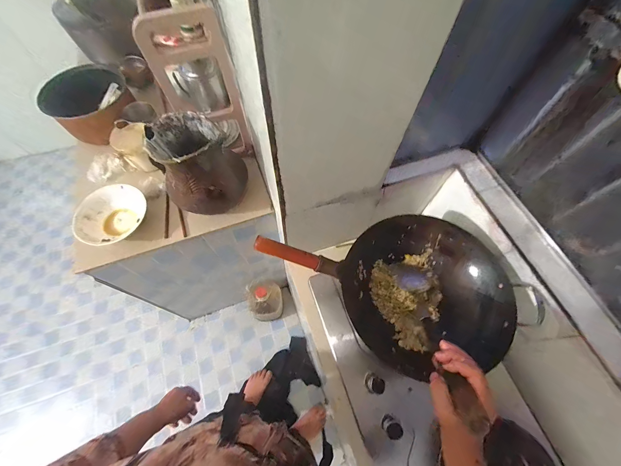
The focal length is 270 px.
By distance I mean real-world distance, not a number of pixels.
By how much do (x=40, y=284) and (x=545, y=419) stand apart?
2.152 metres

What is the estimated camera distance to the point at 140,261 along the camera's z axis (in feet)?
2.388

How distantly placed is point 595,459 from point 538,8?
0.908 m

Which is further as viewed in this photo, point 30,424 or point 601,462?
point 30,424

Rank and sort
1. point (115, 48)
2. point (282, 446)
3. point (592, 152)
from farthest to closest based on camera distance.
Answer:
point (115, 48), point (592, 152), point (282, 446)

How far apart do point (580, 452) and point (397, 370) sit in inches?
17.09

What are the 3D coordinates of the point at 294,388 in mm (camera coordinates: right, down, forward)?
(-73, 700, 1211)

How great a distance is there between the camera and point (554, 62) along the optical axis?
509 mm

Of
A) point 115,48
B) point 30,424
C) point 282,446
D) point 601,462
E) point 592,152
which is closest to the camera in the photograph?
point 282,446

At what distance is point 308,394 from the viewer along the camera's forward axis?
1.203 meters

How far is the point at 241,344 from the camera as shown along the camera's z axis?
1291 mm

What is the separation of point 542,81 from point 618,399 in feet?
2.105

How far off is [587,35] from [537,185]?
11.13 inches

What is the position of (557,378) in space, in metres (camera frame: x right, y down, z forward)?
(0.591, 0.349, 0.642)

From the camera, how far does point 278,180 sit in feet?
1.683

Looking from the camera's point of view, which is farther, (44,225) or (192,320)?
(44,225)

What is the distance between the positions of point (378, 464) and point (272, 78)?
798 mm

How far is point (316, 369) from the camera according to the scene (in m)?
1.245

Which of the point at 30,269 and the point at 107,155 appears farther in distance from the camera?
the point at 30,269

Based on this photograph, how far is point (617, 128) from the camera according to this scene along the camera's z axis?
1.495 feet

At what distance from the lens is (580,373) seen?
1.906ft

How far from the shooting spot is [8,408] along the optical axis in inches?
44.14

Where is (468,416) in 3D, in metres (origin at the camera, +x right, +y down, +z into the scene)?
(0.188, 0.218, 0.318)
